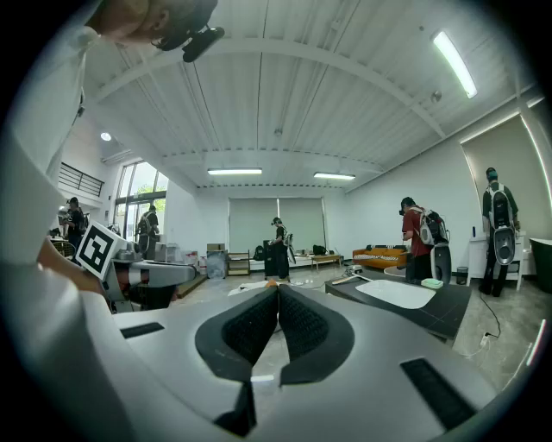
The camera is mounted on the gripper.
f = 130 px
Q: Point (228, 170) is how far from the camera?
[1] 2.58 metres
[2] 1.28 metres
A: 1
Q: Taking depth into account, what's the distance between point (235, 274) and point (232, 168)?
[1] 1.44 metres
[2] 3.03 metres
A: 2
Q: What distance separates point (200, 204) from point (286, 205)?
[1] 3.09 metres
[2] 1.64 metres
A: 1
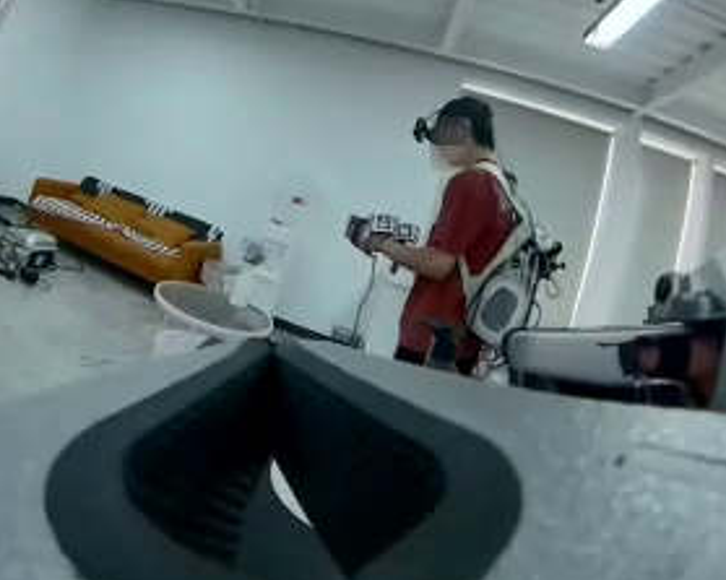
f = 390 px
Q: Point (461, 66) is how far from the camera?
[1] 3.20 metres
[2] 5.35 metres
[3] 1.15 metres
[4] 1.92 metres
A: 1
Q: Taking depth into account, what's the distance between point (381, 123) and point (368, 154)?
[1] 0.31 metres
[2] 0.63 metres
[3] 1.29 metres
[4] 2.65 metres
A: 1
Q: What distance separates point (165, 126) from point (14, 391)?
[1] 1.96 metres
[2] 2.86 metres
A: 2
